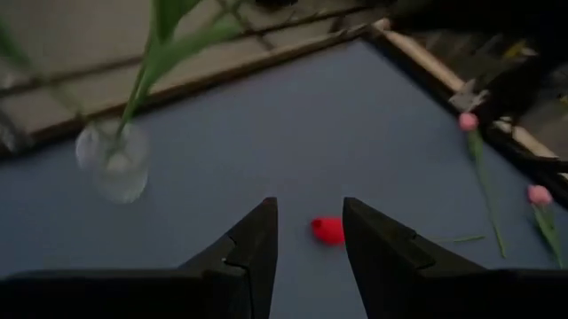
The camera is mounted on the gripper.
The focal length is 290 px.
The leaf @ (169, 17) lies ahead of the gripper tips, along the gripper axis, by 0.119 metres.
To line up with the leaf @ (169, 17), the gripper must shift left.
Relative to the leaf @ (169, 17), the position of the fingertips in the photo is lower.
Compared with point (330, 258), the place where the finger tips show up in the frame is higher.
